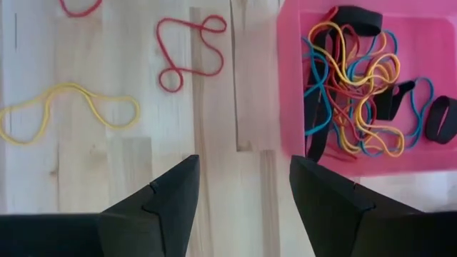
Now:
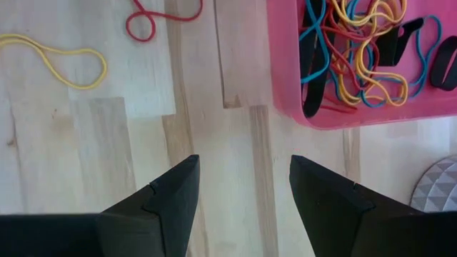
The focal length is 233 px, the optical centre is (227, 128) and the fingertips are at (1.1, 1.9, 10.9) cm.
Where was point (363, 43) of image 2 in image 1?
[362, 100]
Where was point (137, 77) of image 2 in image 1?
[164, 121]
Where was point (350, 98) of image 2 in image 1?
[351, 147]
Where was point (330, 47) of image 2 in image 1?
[332, 103]
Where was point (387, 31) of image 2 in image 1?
[383, 90]
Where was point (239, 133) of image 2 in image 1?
[250, 174]
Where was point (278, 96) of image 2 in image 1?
[286, 143]
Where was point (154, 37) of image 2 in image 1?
[181, 89]
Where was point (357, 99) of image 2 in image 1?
[357, 148]
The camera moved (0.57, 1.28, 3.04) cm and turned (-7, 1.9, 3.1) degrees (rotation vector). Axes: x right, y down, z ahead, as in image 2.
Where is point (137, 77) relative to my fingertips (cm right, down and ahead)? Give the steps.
Match in image 1: (164, 121)
Lens distortion: small
Corrected for the turn = (164, 121) rotated by (7, -1.9, -3.1) degrees = (154, 96)
Disparity in y = 96 - 77 = 19 px
Pixels from centre = 96 - 128 = -32 px
Depth = (focal length · move down - pixels from centre · move ahead) / disparity = (233 · 1.28 - (-32) · 3.04) / 19 = (298.24 - (-97.28)) / 19 = 395.52 / 19 = 20.8 cm
Right of the camera = (x - centre x) · depth / focal length = (137 - 227) · 20.8 / 233 = -8.0 cm
Down from the camera = (y - centre y) · depth / focal length = (77 - 128) · 20.8 / 233 = -4.6 cm
Offset = (right, down, depth) - fingertips = (-8.0, -4.6, 20.8) - (1.1, 1.9, 10.9) = (-9.1, -6.5, 9.9) cm
Would the fingertips close on that exact spot? no
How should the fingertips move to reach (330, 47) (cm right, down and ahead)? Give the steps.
Match in image 1: (332, 103)
Lens distortion: small
Corrected for the turn = (332, 103) rotated by (7, -1.9, -3.1) degrees = (323, 69)
Disparity in y = 69 - 47 = 22 px
Pixels from centre = 69 - 128 = -59 px
Depth = (focal length · move down - pixels from centre · move ahead) / disparity = (233 · 1.28 - (-59) · 3.04) / 22 = (298.24 - (-179.36)) / 22 = 477.6 / 22 = 21.7 cm
Right of the camera = (x - centre x) · depth / focal length = (330 - 227) · 21.7 / 233 = 9.6 cm
Down from the camera = (y - centre y) · depth / focal length = (47 - 128) · 21.7 / 233 = -7.5 cm
Offset = (right, down, depth) - fingertips = (9.6, -7.5, 21.7) - (1.1, 1.9, 10.9) = (8.5, -9.4, 10.8) cm
Would the fingertips close on that exact spot? no
